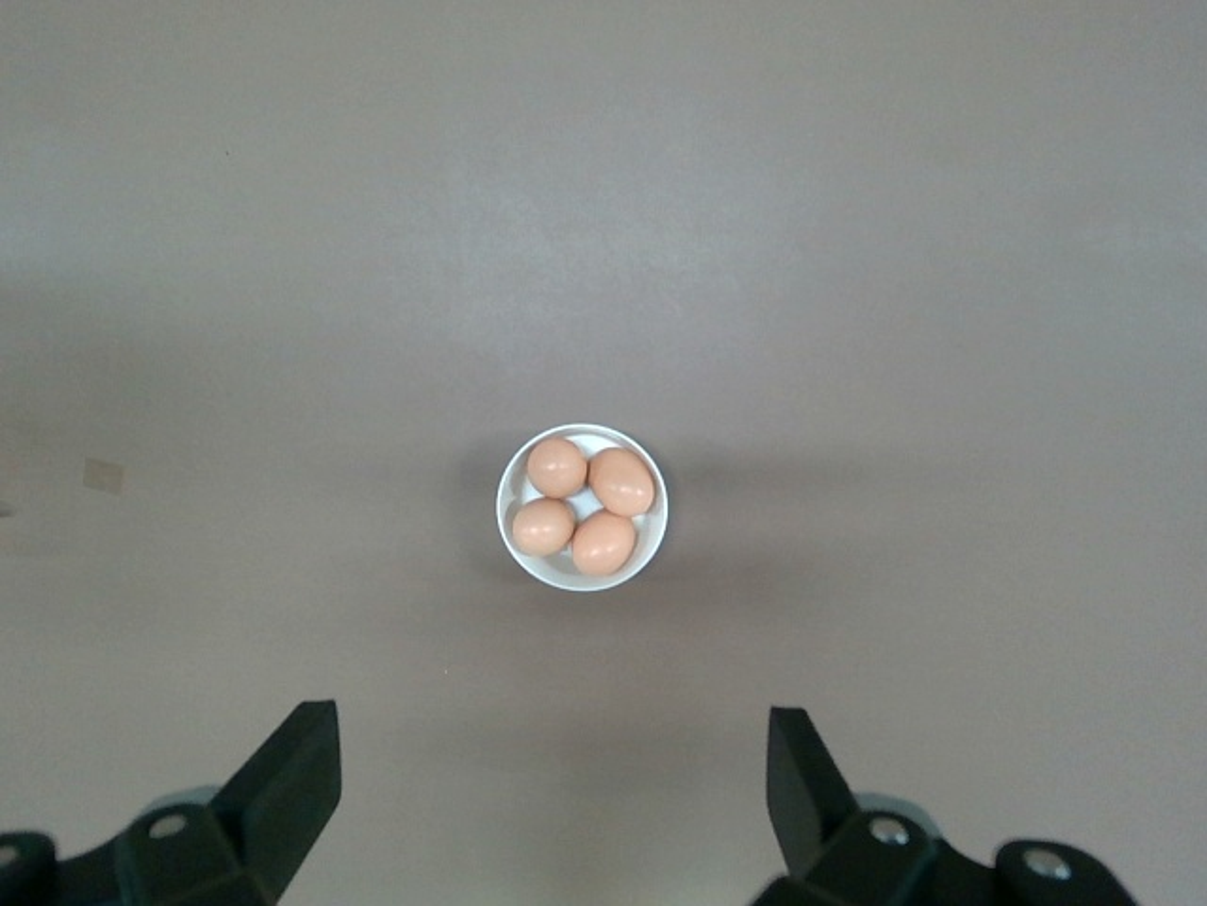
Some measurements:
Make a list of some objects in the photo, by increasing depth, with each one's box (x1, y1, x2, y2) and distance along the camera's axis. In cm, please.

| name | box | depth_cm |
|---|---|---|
| brown egg | [526, 438, 588, 498] | 49.8 |
| brown egg | [588, 447, 654, 517] | 50.5 |
| brown egg | [511, 498, 575, 557] | 50.6 |
| brown egg | [571, 510, 636, 576] | 50.8 |
| white bowl | [496, 425, 670, 591] | 52.3 |

